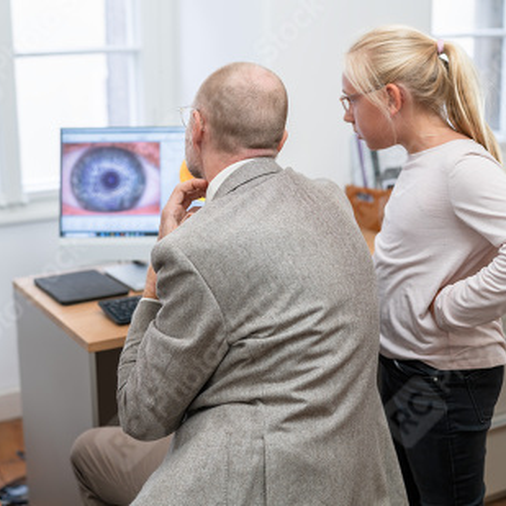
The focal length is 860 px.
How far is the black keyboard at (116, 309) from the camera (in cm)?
220.5
